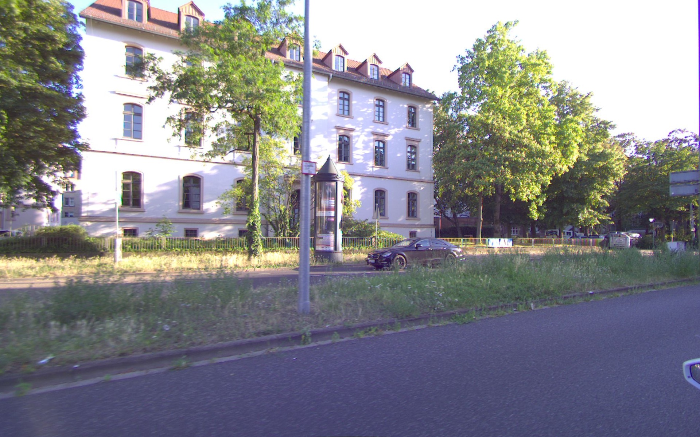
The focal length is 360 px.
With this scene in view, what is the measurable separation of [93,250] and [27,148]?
5.89 m

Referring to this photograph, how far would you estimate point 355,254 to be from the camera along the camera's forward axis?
19.9m

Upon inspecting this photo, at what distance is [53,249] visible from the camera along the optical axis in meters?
17.3

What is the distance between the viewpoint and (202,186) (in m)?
24.3

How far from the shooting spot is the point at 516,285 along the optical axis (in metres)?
7.31

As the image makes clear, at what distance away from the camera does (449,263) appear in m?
9.73

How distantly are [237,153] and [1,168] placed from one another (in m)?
13.3

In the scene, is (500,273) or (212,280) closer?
(212,280)

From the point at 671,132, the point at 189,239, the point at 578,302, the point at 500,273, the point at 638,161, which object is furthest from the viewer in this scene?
the point at 671,132

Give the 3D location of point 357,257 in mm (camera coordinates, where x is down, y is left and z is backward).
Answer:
(1852, -275, -19048)

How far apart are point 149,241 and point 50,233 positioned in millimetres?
4200

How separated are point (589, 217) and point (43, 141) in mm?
39478

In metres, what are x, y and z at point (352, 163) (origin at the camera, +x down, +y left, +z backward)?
(-4.61, 0.03, -29.79)

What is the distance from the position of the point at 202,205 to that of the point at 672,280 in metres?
24.0

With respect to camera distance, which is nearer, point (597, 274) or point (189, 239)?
point (597, 274)

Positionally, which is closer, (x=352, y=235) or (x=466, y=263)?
(x=466, y=263)

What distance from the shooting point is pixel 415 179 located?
32.7 meters

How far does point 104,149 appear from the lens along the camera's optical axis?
71.1 ft

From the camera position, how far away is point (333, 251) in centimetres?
1839

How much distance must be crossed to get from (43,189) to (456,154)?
29.4 meters

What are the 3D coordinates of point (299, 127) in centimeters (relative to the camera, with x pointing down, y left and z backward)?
(-137, 81, -549)

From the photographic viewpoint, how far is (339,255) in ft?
61.8

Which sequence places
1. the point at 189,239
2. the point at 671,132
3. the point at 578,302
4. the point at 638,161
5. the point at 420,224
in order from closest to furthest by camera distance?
the point at 578,302, the point at 189,239, the point at 420,224, the point at 638,161, the point at 671,132
